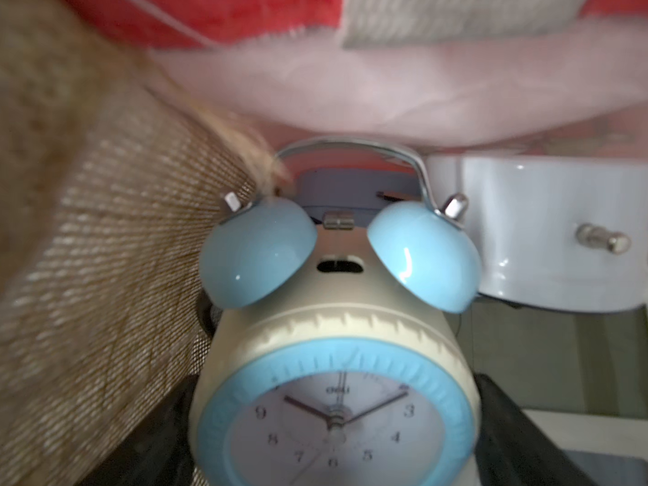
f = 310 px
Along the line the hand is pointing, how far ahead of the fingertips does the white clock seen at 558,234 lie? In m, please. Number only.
0.020
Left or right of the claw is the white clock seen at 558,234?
right
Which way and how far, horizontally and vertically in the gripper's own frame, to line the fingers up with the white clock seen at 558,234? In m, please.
0.069 to the right, 0.043 up
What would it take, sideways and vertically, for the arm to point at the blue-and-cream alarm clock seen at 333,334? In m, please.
0.001 to the left, 0.031 up
